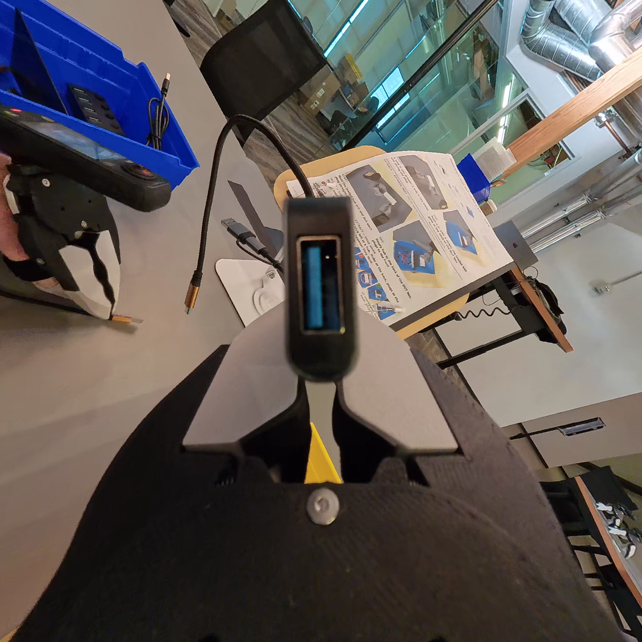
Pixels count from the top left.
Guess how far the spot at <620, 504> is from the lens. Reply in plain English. From the lens, the spot at <620, 504> is about 1.841 metres away.
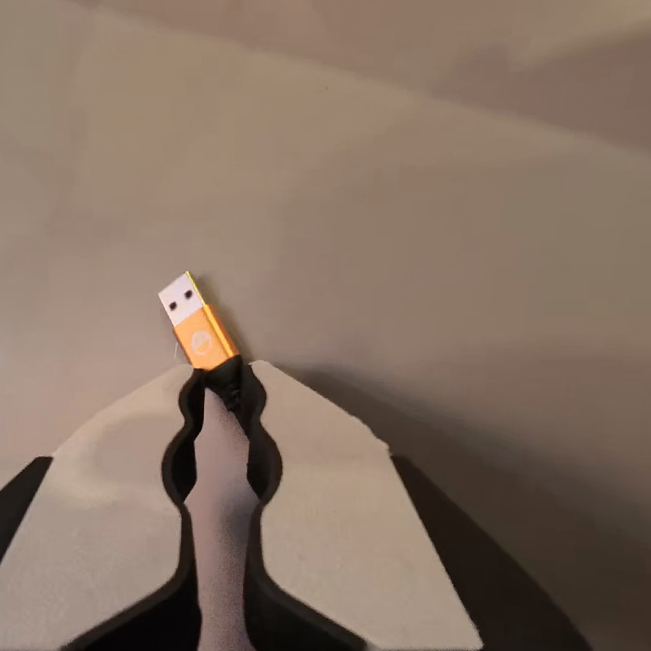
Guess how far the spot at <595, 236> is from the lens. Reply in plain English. From the lens, the spot at <595, 236> is about 0.135 metres away.
